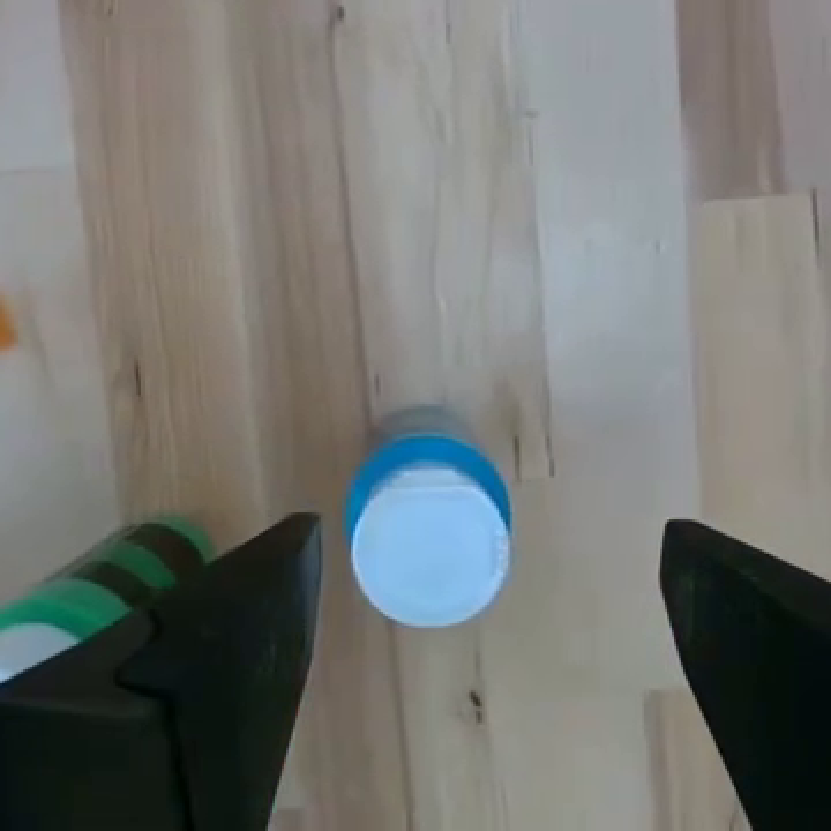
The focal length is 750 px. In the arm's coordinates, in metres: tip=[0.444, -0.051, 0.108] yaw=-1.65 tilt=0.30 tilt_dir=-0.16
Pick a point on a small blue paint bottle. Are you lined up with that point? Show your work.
Small blue paint bottle: at (428, 495)
Going straight down, the gripper lands at: (482, 520)
Gap right in the picture ≈ -0.009 m
Gap up in the picture ≈ 0.004 m
Picture right, in the arm's axes = (cos(yaw), sin(yaw)) = (cos(-1.65), sin(-1.65)) = (-0.079, -0.997)
Picture up, in the arm's axes = (-sin(yaw), cos(yaw)) = (0.997, -0.079)
Move = gap right * picture right + gap up * picture up = -0.009 * (-0.079, -0.997) + 0.004 * (0.997, -0.079) = (0.005, 0.009) m
New position = tip + move = (0.444, -0.051) + (0.005, 0.009) = (0.449, -0.042) m
Distance to move = sqrt(0.005^2 + 0.009^2) = 0.010 m
Lined up (within 0.02 m)? 0.010 < 0.02, so yes
